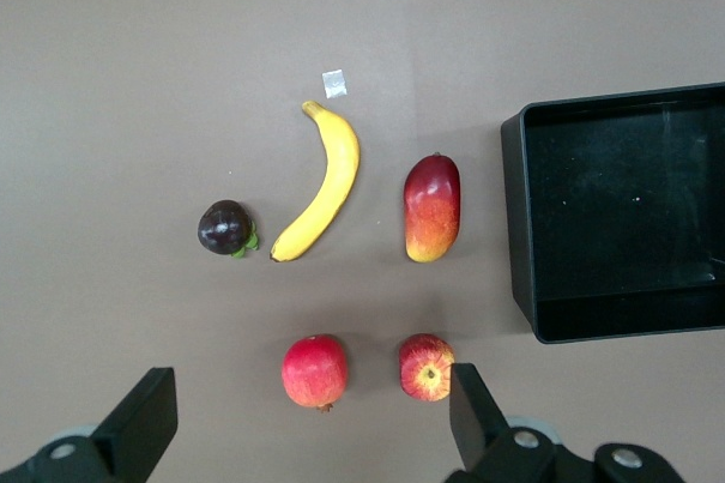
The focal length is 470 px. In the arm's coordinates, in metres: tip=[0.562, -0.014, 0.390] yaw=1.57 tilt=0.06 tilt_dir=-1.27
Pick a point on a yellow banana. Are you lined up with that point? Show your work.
Yellow banana: at (324, 195)
Spot straight below the gripper: (355, 217)
Error right in the image ~ -0.034 m
Error up in the image ~ 0.029 m
Image right, in the arm's axes = (cos(yaw), sin(yaw)) = (cos(1.57), sin(1.57)) = (0.001, 1.000)
Image up, in the arm's axes = (-sin(yaw), cos(yaw)) = (-1.000, 0.001)
Move = error right * image right + error up * image up = -0.034 * (0.001, 1.000) + 0.029 * (-1.000, 0.001) = (-0.029, -0.034) m
Target = tip + move = (0.562, -0.014) + (-0.029, -0.034) = (0.533, -0.048) m
Length of the move = sqrt((-0.029)**2 + (-0.034)**2) = 0.045 m
Lined up (within 0.02 m)? 0.045 >= 0.02, so no
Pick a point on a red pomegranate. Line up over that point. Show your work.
Red pomegranate: at (315, 370)
Spot straight below the gripper: (355, 217)
Error right in the image ~ -0.044 m
Error up in the image ~ -0.160 m
Image right, in the arm's axes = (cos(yaw), sin(yaw)) = (cos(1.57), sin(1.57)) = (0.001, 1.000)
Image up, in the arm's axes = (-sin(yaw), cos(yaw)) = (-1.000, 0.001)
Move = error right * image right + error up * image up = -0.044 * (0.001, 1.000) + (-0.160) * (-1.000, 0.001) = (0.160, -0.044) m
Target = tip + move = (0.562, -0.014) + (0.160, -0.044) = (0.722, -0.058) m
Length of the move = sqrt(0.160**2 + (-0.044)**2) = 0.166 m
Lined up before the move (within 0.02 m)? 0.166 >= 0.02, so no
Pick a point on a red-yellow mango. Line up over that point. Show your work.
Red-yellow mango: at (433, 207)
Spot straight below the gripper: (355, 217)
Error right in the image ~ 0.086 m
Error up in the image ~ 0.017 m
Image right, in the arm's axes = (cos(yaw), sin(yaw)) = (cos(1.57), sin(1.57)) = (0.001, 1.000)
Image up, in the arm's axes = (-sin(yaw), cos(yaw)) = (-1.000, 0.001)
Move = error right * image right + error up * image up = 0.086 * (0.001, 1.000) + 0.017 * (-1.000, 0.001) = (-0.017, 0.086) m
Target = tip + move = (0.562, -0.014) + (-0.017, 0.086) = (0.545, 0.072) m
Length of the move = sqrt((-0.017)**2 + 0.086**2) = 0.088 m
Lined up before the move (within 0.02 m)? 0.088 >= 0.02, so no
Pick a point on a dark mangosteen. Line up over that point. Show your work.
Dark mangosteen: at (227, 228)
Spot straight below the gripper: (355, 217)
Error right in the image ~ -0.139 m
Error up in the image ~ -0.002 m
Image right, in the arm's axes = (cos(yaw), sin(yaw)) = (cos(1.57), sin(1.57)) = (0.001, 1.000)
Image up, in the arm's axes = (-sin(yaw), cos(yaw)) = (-1.000, 0.001)
Move = error right * image right + error up * image up = -0.139 * (0.001, 1.000) + (-0.002) * (-1.000, 0.001) = (0.002, -0.139) m
Target = tip + move = (0.562, -0.014) + (0.002, -0.139) = (0.564, -0.153) m
Length of the move = sqrt(0.002**2 + (-0.139)**2) = 0.139 m
Lined up before the move (within 0.02 m)? 0.139 >= 0.02, so no
